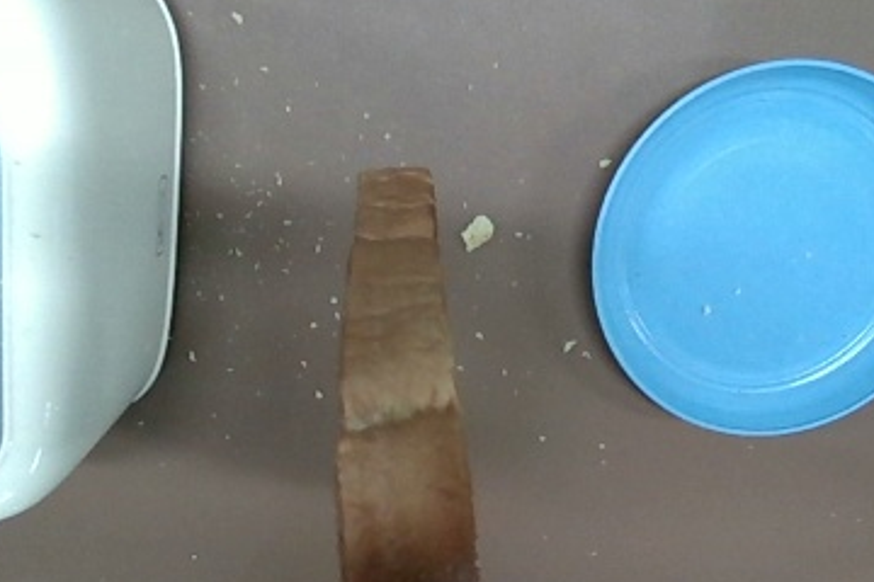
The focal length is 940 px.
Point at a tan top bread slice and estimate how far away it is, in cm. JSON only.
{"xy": [406, 498], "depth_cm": 13.1}
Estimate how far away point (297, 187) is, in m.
0.48
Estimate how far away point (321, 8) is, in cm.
45.6
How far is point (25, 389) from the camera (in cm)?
33.7
